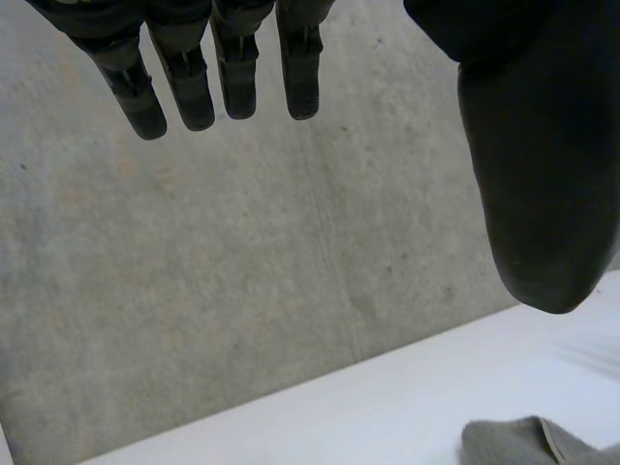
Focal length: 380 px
What's the depth of the spot at pixel (233, 344) in this frame in m? about 0.659 metres
Distance of the spot at pixel (126, 325) from camera < 0.3 metres? no
Estimate the true distance between the spot at pixel (334, 337) and the spot at pixel (367, 279). (in m) about 0.124 metres
